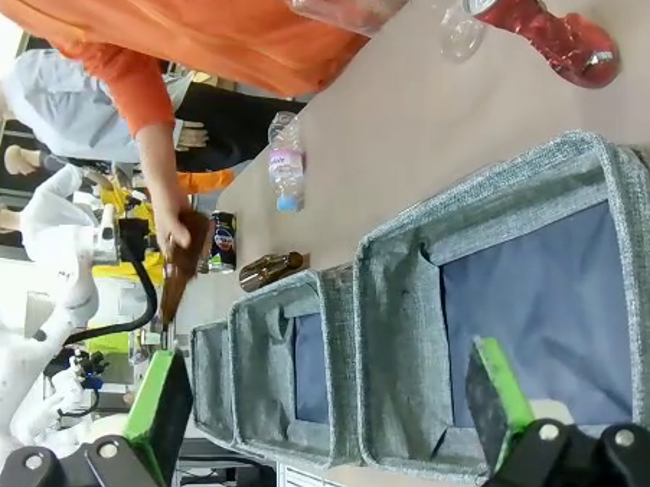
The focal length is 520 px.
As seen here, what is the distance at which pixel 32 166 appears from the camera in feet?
9.036

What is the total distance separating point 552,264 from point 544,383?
9.5 cm

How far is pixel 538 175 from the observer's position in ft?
1.113

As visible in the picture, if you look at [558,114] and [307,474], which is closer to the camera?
[558,114]

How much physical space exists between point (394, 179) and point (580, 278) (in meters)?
0.291

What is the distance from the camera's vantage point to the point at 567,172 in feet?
1.080

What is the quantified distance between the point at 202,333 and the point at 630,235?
0.936m

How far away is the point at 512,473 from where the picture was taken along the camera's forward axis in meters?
0.087

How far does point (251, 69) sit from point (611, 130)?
55.9cm

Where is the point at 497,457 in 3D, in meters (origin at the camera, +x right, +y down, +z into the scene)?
(0.038, 0.047, 0.104)

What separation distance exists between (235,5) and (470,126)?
368mm

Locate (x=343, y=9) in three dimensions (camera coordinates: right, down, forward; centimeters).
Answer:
(1.8, -21.2, 44.2)

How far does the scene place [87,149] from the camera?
1367 millimetres

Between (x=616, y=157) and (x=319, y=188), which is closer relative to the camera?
(x=616, y=157)

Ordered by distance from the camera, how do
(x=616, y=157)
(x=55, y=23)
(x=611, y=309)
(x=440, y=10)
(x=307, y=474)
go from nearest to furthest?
(x=616, y=157)
(x=611, y=309)
(x=440, y=10)
(x=55, y=23)
(x=307, y=474)

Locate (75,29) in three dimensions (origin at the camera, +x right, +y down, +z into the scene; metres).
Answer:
(-0.377, -0.320, 0.680)

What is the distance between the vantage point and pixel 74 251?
949 mm

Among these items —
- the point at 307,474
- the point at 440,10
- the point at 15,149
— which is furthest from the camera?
the point at 15,149

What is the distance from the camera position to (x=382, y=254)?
0.508 m

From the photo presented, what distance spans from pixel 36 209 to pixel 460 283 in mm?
2442

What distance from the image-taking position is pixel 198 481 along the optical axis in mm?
2429

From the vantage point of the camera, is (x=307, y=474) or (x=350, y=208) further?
(x=307, y=474)

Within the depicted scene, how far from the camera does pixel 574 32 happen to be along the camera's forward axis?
0.330m
